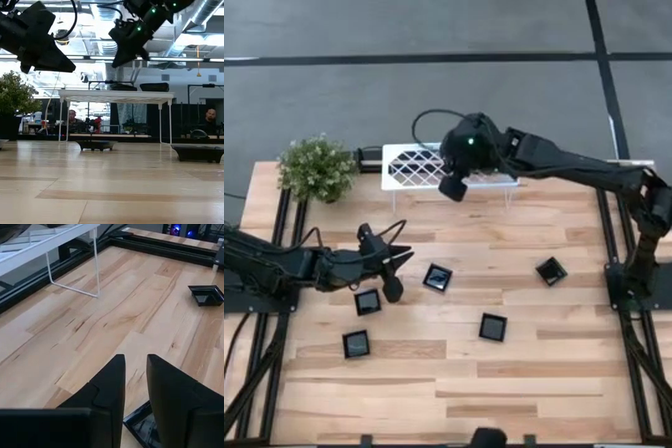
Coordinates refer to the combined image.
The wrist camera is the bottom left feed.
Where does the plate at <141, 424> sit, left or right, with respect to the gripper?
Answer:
right
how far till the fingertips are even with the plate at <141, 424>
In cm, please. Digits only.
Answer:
9.6
